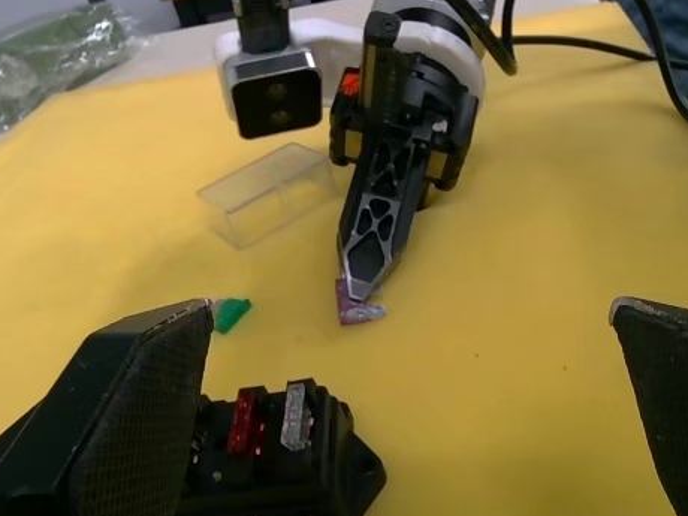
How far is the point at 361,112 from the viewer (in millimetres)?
247

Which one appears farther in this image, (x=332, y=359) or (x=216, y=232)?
(x=216, y=232)

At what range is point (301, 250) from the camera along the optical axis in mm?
282

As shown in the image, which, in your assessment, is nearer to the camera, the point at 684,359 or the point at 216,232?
the point at 684,359

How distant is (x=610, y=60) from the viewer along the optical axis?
0.359 meters

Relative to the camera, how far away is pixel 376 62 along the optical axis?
22.3 centimetres

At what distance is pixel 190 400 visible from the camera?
0.298 feet

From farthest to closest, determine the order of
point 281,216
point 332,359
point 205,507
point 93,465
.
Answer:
1. point 281,216
2. point 332,359
3. point 205,507
4. point 93,465

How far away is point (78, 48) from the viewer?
2.290 ft

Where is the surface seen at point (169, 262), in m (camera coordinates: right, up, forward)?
(-0.087, -0.002, 0.298)

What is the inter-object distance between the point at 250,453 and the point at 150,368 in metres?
0.086

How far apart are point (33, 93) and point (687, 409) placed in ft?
2.341

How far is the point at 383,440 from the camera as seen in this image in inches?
7.39

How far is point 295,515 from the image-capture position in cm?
14.9

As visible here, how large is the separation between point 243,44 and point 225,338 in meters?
0.122

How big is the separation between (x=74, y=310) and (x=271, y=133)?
128 millimetres

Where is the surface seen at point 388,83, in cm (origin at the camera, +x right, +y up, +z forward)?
(1.7, 6.8, 23.0)

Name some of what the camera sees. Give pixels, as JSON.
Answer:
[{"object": "clear cover", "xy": [268, 193]}]
